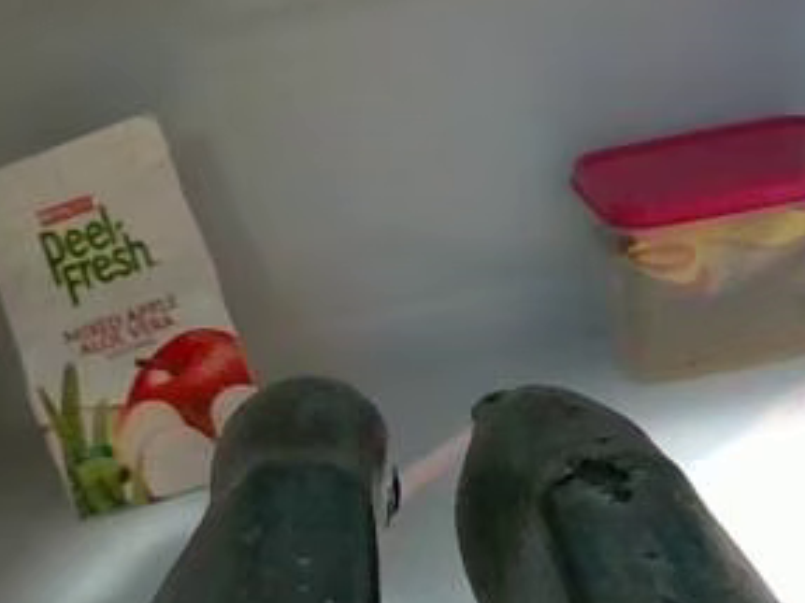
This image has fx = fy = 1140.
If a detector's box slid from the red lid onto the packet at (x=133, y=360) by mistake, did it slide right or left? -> left
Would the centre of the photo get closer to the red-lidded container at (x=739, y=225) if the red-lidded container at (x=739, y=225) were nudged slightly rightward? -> no
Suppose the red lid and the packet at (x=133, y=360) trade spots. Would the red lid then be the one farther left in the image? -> yes
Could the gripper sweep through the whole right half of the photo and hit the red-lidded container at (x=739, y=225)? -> yes
